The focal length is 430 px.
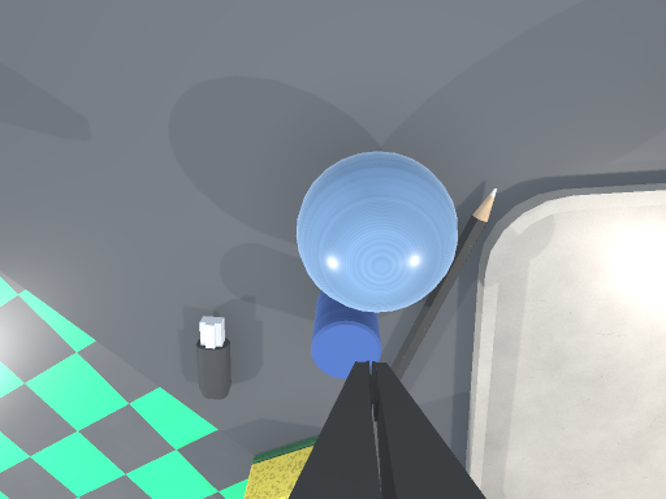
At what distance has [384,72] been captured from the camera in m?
0.187

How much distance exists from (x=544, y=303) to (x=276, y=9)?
0.192m

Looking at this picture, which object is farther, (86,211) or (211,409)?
(211,409)

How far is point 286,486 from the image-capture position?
24.5 cm

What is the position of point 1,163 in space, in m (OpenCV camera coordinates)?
(-0.161, -0.042, 0.209)

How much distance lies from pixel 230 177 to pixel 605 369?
230 mm

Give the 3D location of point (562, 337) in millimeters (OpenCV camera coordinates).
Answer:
(125, 48, 234)

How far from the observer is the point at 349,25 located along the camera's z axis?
0.181 metres

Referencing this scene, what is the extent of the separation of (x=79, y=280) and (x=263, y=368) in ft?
0.367

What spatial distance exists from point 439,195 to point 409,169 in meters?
0.015

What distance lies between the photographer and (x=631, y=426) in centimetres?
25.7

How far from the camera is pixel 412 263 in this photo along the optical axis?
0.152 meters

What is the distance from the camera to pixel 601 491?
27.9 cm

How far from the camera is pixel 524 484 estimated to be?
27.9 cm

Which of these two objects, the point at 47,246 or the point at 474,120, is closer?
the point at 474,120

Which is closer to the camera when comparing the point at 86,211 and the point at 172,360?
the point at 86,211

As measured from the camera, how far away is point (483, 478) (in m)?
0.278
